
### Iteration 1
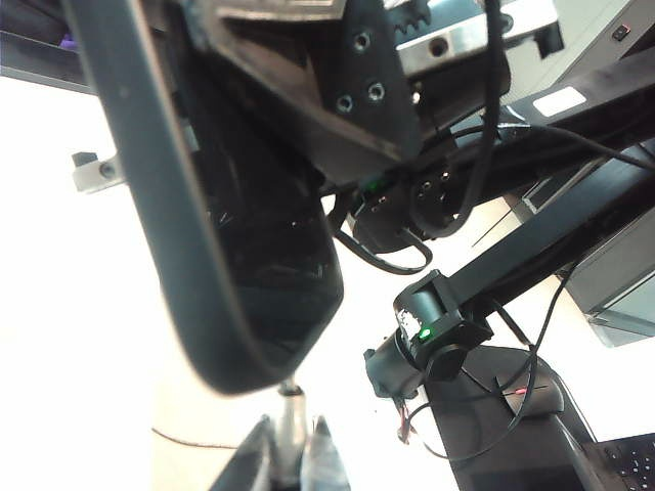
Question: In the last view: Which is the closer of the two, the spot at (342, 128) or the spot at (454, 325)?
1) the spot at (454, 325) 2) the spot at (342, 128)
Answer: 2) the spot at (342, 128)

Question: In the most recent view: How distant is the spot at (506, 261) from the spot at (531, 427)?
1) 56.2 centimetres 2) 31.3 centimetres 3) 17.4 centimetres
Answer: 2) 31.3 centimetres


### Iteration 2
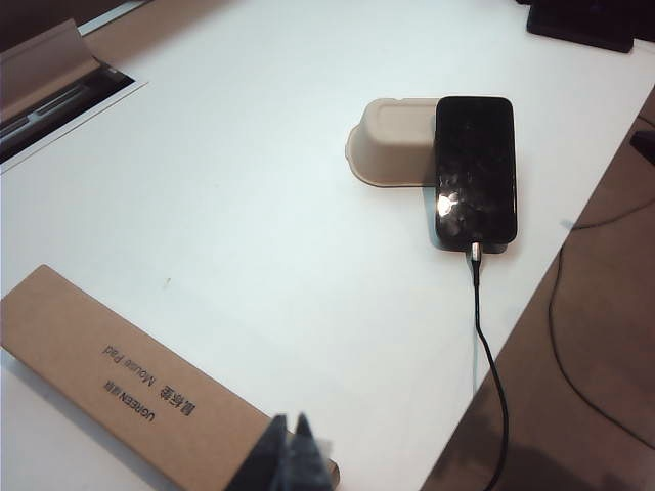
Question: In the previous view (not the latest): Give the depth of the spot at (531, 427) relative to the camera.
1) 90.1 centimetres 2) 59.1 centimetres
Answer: 2) 59.1 centimetres


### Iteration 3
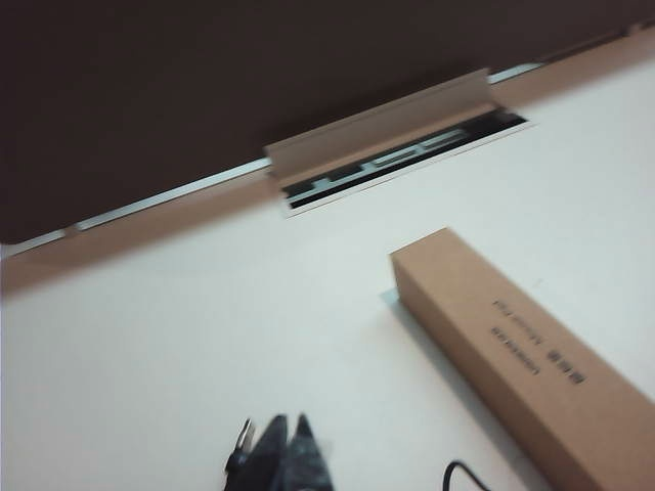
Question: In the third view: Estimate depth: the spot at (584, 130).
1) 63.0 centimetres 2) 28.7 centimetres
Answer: 1) 63.0 centimetres

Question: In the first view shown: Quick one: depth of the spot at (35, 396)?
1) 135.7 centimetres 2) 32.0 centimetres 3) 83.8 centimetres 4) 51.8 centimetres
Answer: 2) 32.0 centimetres

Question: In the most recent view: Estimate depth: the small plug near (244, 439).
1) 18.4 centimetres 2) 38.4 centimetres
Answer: 2) 38.4 centimetres

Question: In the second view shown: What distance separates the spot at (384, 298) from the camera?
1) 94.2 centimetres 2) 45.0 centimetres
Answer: 2) 45.0 centimetres

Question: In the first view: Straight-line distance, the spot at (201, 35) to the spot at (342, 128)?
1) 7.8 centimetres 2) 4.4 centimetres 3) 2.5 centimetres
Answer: 2) 4.4 centimetres

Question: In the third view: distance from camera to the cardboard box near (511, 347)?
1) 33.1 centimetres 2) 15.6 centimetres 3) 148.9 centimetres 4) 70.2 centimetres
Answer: 1) 33.1 centimetres

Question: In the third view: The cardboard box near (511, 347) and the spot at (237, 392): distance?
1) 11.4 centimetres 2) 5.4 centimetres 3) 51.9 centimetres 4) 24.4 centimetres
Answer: 4) 24.4 centimetres

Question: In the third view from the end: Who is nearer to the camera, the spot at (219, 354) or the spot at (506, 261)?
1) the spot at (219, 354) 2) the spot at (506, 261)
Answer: 1) the spot at (219, 354)

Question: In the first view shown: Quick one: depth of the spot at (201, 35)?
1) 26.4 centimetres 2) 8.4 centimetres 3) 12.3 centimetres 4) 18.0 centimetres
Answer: 2) 8.4 centimetres

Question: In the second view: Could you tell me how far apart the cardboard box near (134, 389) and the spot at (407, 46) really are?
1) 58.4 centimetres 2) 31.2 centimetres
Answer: 1) 58.4 centimetres

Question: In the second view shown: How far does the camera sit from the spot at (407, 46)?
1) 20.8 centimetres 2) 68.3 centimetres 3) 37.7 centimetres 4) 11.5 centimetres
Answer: 2) 68.3 centimetres

